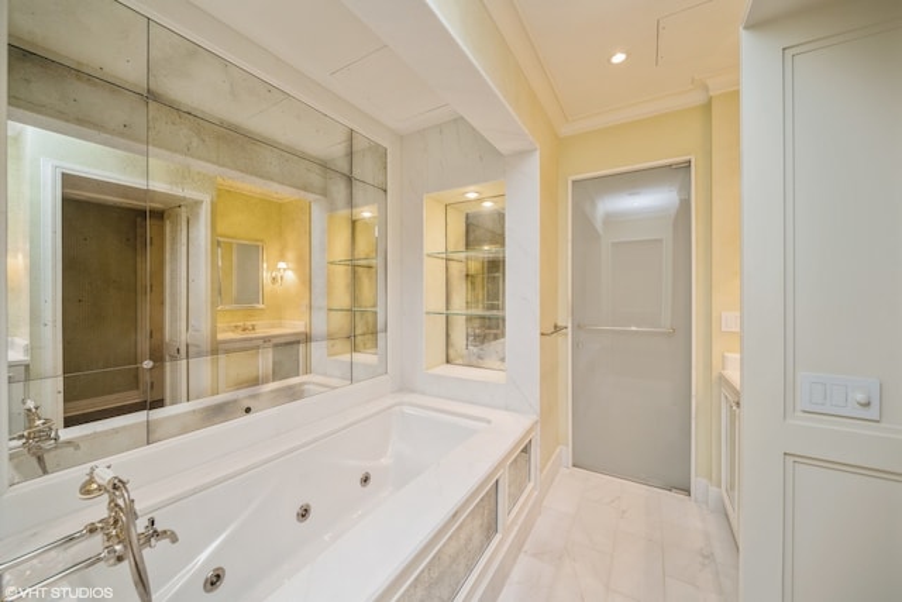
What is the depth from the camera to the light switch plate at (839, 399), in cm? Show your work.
Edges: (798, 392), (880, 400)
True size across the view ≈ 23.1 cm
Size in pixels = sqrt((880 - 798)^2 + (400 - 392)^2) = 82 px
Focal length ≈ 330 px
Depth = focal length * true size / size in pixels = 330 * 23.1 / 82 = 93.0 cm
